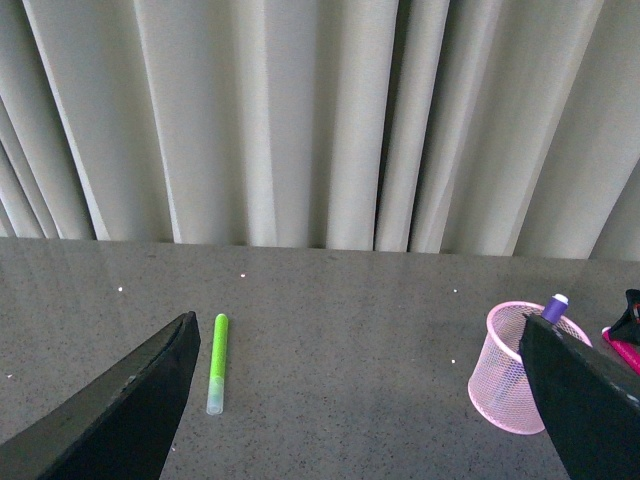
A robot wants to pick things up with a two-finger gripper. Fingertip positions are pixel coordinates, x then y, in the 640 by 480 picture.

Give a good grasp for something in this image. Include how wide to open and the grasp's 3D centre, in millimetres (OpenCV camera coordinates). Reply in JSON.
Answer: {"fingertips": [[202, 362], [236, 360]], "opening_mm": 37, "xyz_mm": [-112, 130, 445]}

